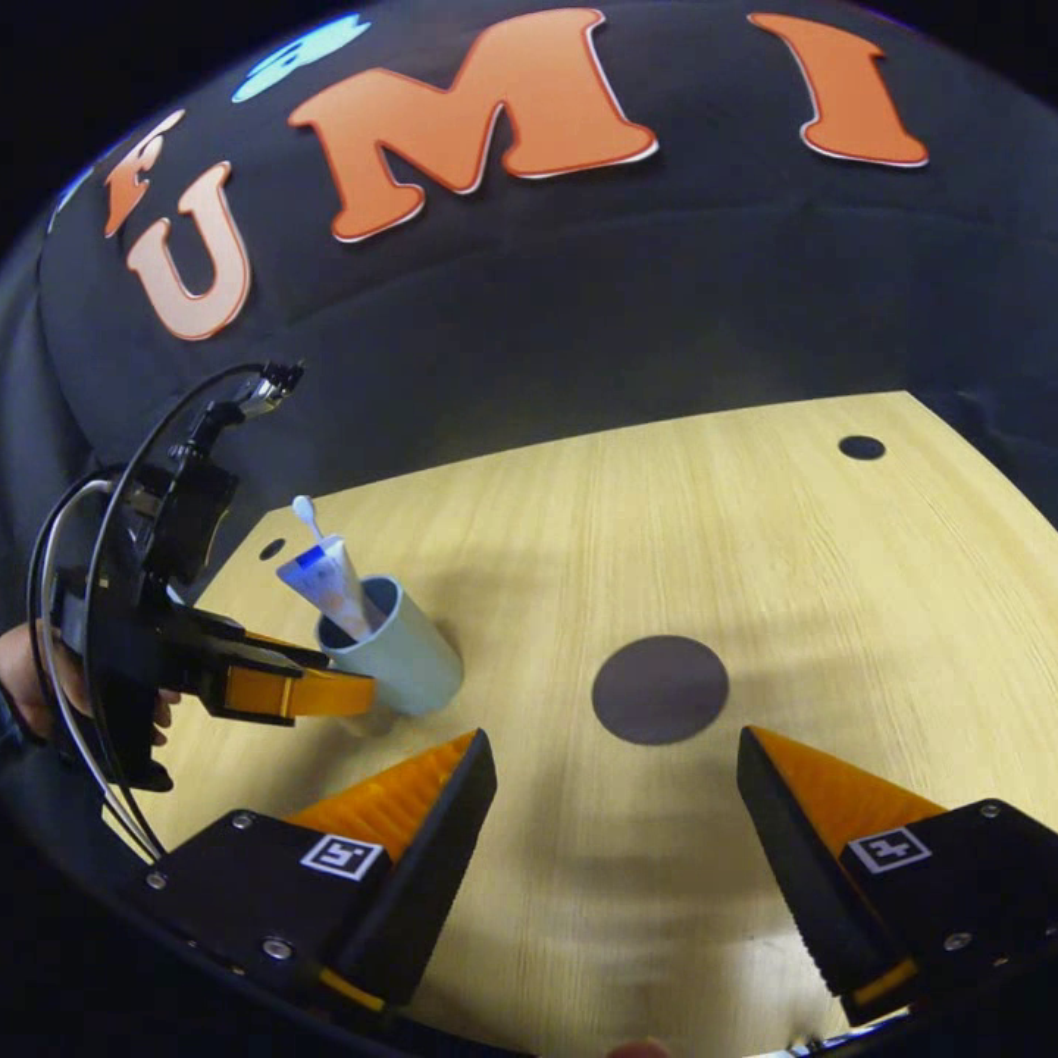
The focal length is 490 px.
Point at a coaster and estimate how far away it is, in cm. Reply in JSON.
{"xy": [659, 688], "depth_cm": 30.0}
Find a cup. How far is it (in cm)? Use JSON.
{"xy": [403, 656], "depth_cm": 30.0}
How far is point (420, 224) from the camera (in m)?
0.372
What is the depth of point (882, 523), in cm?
35.1
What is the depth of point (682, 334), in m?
0.482
